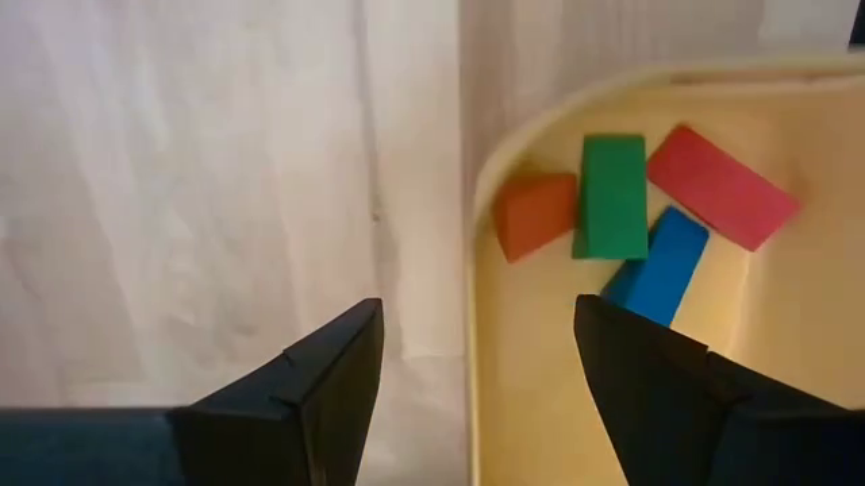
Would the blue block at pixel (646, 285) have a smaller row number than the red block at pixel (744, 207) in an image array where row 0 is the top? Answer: no
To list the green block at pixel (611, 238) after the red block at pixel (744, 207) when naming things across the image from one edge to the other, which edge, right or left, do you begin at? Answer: right
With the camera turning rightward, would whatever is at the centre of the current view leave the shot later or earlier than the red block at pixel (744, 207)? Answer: earlier
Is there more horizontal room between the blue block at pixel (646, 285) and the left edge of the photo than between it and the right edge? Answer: yes
